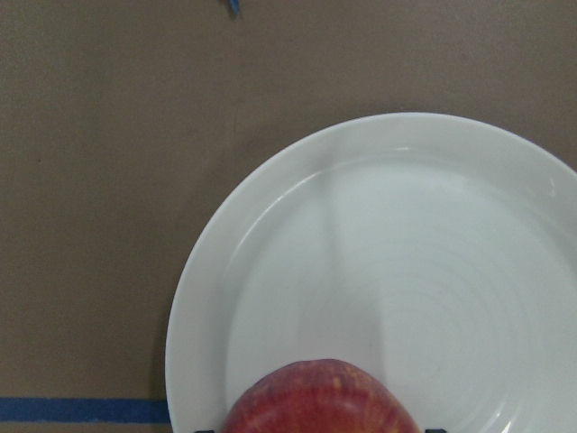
If you measured straight from point (60,75) to point (117,414) with a ruler, what would you get (centimeters)?
14.5 centimeters

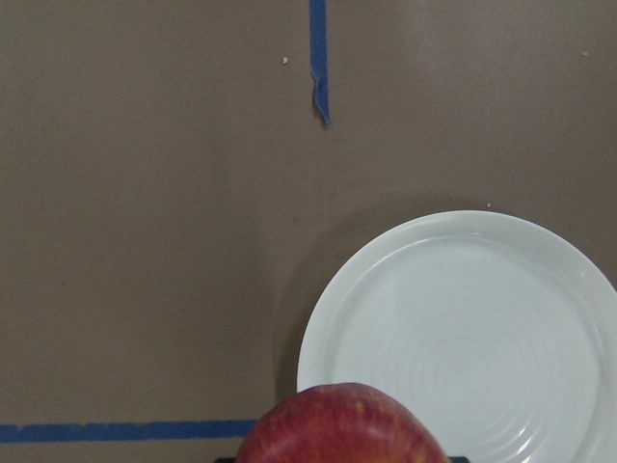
If you measured straight from point (299,258) to point (529,235) with a ruler, what would you get (centimeters)?
12.8 centimeters

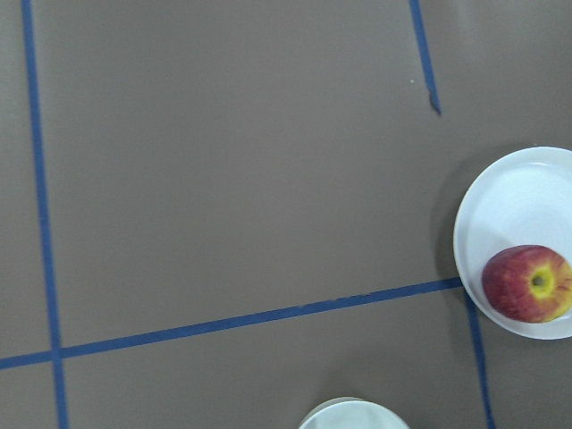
If you measured straight from point (160,347) to point (463,127) with a ruler, what would you get (centimeters)?
37.7 centimeters

